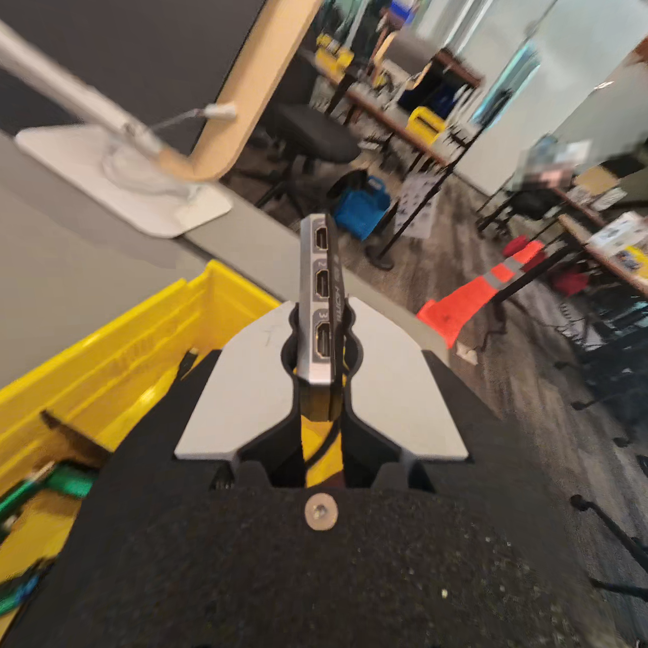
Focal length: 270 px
Estimate the camera's range to the yellow bin seen at column 140, row 333.
=> 19.2 cm
How distant is point column 192, row 100 from the yellow bin seen at column 140, row 333?
=> 20.6 cm
Tell me if the switch seen at column 321, row 305 is farther away than point column 69, row 48. Yes or no?
=> no
How far does point column 87, row 329 sit from point column 291, row 523?
=> 29.6 cm
Say how far point column 551, row 353 is from the switch seen at column 321, row 305.
=> 311.2 cm
Next, the distance between point column 15, row 107 and point column 69, row 48.
=> 25.3 cm
Work out which of point column 192, row 100 and point column 15, row 107 is closer to the camera.
=> point column 192, row 100
